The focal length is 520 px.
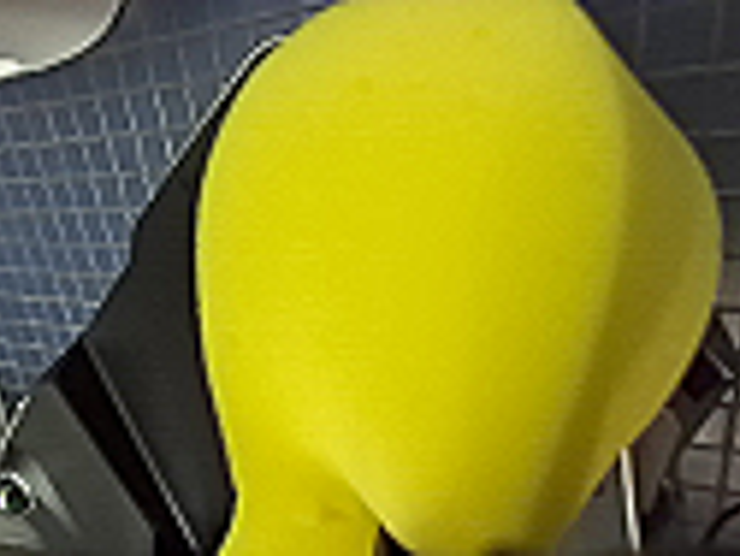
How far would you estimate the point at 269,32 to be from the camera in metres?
0.532

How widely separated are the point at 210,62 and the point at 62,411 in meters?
0.392

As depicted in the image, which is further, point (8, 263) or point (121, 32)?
point (8, 263)

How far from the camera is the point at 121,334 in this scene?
0.453 meters

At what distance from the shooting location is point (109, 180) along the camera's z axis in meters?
0.681

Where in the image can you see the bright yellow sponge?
(452,269)

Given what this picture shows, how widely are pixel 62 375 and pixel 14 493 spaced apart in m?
0.170

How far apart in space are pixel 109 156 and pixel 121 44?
145 mm

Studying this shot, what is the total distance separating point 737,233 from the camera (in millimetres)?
471

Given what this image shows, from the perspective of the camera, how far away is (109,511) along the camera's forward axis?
47.0cm

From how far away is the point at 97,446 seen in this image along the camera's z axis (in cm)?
44.7

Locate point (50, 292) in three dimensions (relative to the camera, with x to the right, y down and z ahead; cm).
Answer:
(-52.6, 2.4, 82.0)

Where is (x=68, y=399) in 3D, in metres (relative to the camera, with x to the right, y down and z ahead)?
(-0.273, 0.110, 0.451)

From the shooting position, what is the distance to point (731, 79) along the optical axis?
432mm

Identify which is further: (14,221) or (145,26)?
(14,221)

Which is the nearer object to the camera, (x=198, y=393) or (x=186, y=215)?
(x=186, y=215)

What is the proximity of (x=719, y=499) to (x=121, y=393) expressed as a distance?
0.618m

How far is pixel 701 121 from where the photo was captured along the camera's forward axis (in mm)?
450
